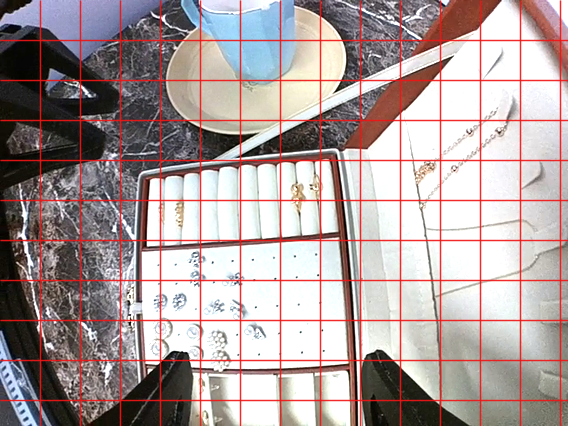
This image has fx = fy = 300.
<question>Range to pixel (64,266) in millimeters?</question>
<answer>292</answer>
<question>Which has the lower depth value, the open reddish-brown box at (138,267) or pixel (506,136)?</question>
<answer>pixel (506,136)</answer>
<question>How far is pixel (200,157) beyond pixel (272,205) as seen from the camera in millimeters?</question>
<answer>87</answer>
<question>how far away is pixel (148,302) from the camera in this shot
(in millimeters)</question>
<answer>207</answer>
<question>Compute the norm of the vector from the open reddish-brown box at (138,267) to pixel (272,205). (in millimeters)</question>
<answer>114</answer>
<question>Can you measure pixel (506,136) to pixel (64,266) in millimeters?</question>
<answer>403</answer>
